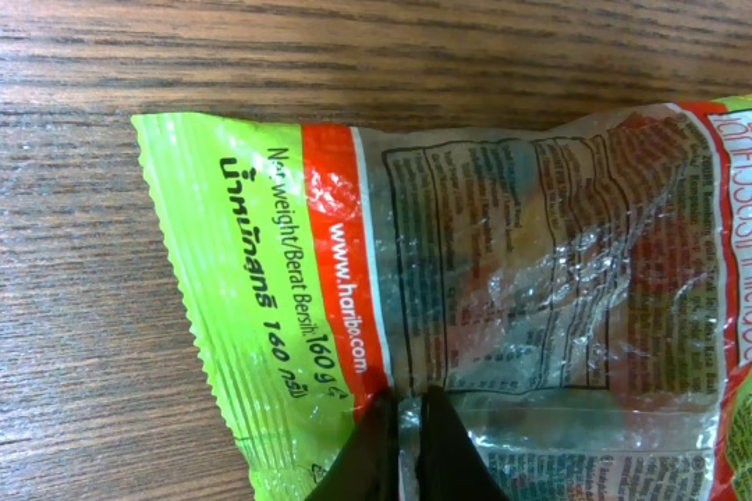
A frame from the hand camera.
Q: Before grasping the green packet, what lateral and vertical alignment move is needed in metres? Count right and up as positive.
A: +0.034, +0.032
